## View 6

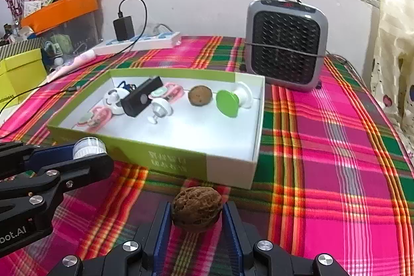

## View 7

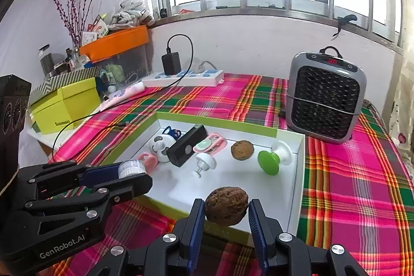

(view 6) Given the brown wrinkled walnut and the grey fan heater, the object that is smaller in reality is the brown wrinkled walnut.
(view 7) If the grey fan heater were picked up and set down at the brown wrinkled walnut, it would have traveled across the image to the left.
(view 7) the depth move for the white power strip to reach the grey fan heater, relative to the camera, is closer
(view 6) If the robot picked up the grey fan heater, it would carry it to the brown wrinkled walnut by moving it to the left in the frame.
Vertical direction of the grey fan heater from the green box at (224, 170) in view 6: up
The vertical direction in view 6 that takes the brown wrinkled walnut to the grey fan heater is up.
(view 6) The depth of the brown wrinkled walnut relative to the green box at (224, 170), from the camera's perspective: closer.
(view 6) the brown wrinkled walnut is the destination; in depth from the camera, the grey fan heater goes closer
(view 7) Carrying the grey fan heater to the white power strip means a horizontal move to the left in the frame.
